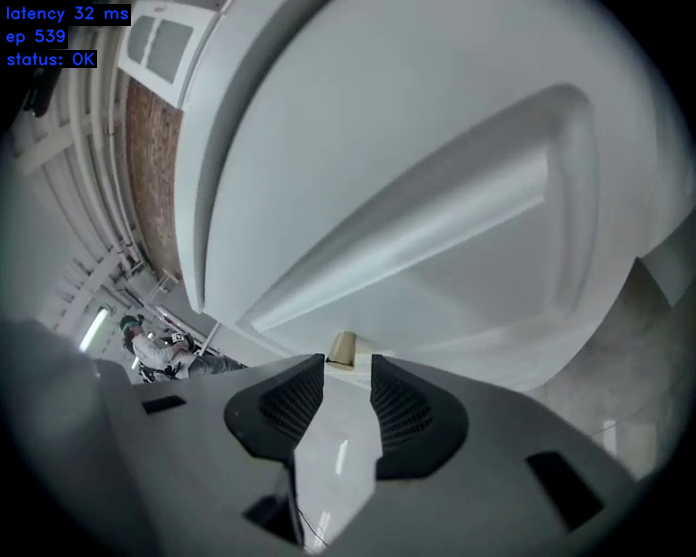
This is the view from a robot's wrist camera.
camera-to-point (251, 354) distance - 28.7 inches.
